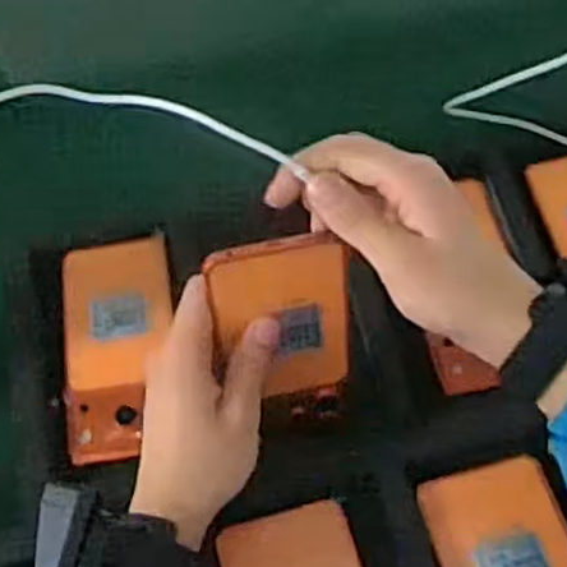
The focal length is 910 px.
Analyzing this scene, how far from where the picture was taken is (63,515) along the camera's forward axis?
47.5cm

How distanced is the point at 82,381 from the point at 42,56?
0.429 meters

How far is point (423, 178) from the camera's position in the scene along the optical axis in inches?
17.55

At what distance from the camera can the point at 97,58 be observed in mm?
916

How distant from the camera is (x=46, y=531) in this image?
473 mm

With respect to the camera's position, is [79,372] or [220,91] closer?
[79,372]

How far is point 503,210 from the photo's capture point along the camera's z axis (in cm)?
65.2

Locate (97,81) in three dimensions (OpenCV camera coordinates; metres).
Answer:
(-0.187, -0.203, 0.924)

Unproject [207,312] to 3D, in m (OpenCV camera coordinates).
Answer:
(-0.041, 0.016, 0.487)

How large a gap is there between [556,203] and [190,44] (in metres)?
0.427

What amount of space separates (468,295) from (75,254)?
328 millimetres

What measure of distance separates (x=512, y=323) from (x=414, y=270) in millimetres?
52

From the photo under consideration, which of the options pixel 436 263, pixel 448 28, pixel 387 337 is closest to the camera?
pixel 436 263

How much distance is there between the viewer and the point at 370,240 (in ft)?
1.453

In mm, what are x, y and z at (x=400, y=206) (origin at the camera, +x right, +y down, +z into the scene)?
(57, -37, 444)

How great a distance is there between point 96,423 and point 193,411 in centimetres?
14.5

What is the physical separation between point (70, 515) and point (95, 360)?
0.153m

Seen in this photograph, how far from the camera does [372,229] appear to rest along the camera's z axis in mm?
444

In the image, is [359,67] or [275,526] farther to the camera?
[359,67]

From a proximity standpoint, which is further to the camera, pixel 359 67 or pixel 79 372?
pixel 359 67

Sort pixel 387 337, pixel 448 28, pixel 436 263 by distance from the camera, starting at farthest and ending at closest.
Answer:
pixel 448 28
pixel 387 337
pixel 436 263

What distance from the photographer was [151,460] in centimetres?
47.1

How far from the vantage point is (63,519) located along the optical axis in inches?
18.68
